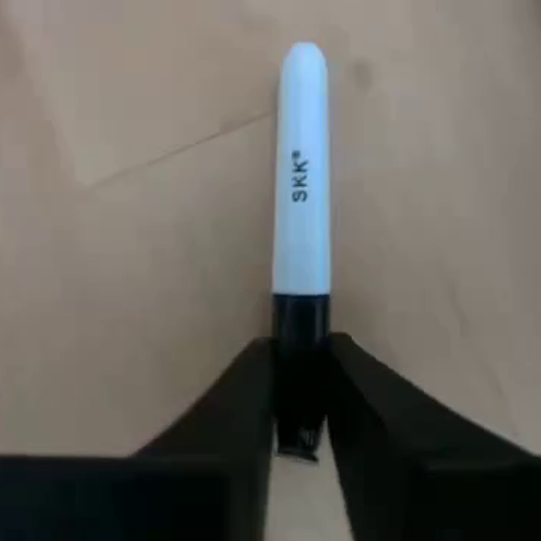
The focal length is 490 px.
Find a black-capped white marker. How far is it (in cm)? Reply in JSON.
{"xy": [301, 217], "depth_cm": 8.4}
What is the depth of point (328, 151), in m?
0.082
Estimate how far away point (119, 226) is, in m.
0.083
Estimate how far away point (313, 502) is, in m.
0.090
